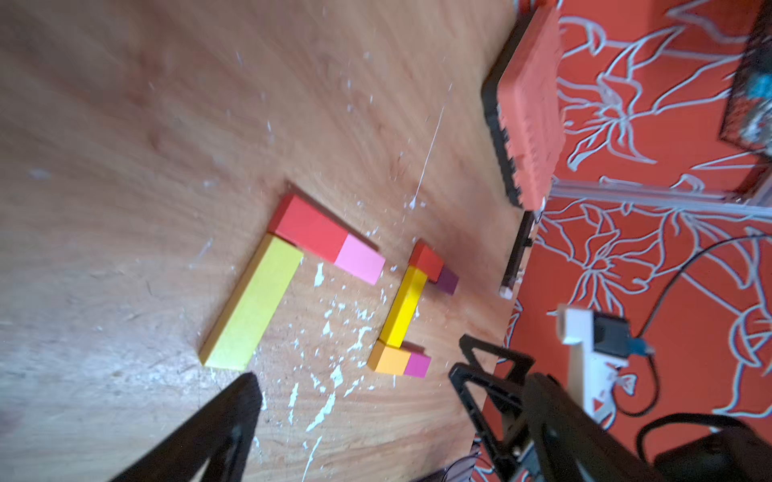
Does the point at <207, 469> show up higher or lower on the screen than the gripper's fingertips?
Lower

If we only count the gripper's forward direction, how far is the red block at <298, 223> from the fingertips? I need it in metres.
Roughly 0.123 metres

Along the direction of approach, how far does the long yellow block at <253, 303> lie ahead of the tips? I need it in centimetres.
Roughly 8.6 centimetres

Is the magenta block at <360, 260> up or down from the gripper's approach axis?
Down

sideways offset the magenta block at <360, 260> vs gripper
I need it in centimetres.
Left 2.8 centimetres

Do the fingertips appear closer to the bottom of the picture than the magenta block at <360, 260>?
Yes

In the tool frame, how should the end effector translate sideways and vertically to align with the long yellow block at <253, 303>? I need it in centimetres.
Left 9.6 centimetres, then down 3.9 centimetres

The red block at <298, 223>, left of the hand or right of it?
Left

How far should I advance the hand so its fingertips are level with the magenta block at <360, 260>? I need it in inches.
Roughly 6.2 inches

